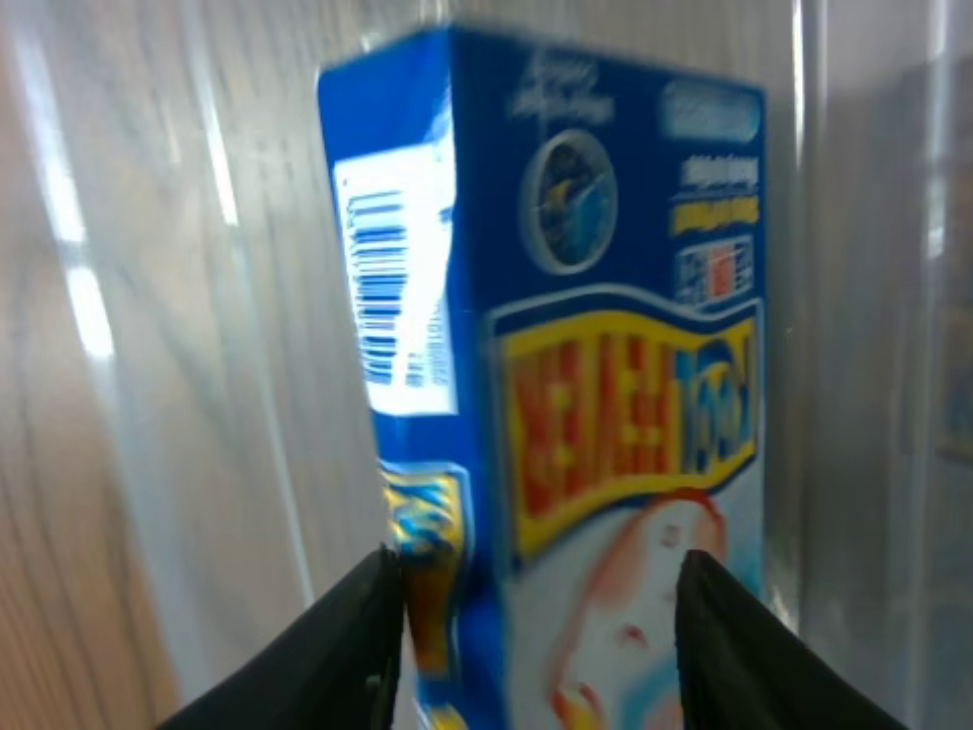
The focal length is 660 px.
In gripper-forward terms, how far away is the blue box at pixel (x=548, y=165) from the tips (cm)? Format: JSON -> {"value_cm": 1.1}
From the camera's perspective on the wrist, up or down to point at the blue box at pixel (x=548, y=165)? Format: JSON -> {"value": "up"}
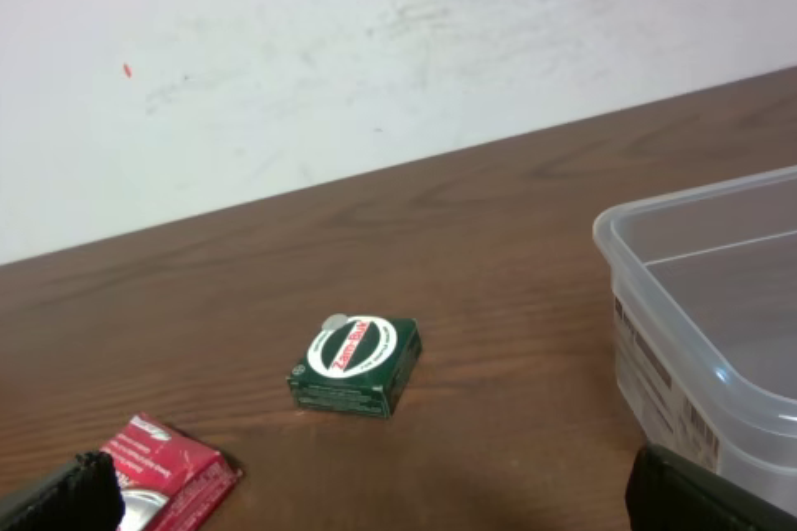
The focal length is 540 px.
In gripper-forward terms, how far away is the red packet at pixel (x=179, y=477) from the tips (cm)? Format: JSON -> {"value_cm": 12.8}
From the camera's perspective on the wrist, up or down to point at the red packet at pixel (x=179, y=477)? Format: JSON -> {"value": "down"}
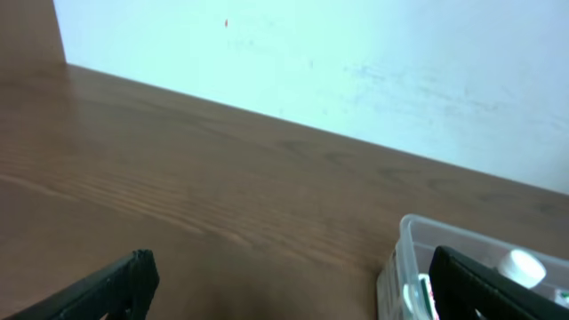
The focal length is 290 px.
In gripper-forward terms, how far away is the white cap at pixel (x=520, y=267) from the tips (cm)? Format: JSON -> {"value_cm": 11.9}
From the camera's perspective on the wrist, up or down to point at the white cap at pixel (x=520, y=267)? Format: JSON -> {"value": "down"}
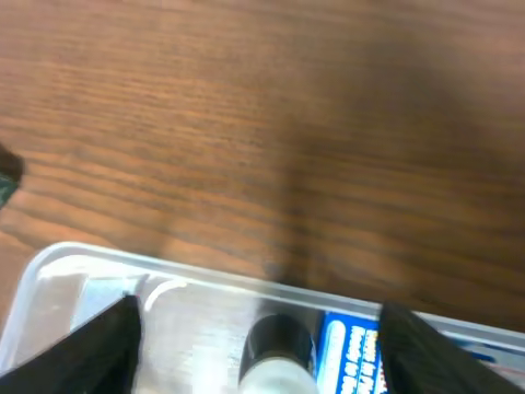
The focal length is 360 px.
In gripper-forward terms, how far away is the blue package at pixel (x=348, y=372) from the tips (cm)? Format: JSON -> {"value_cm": 5.8}
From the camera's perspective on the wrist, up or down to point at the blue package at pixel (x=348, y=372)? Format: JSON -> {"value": "down"}
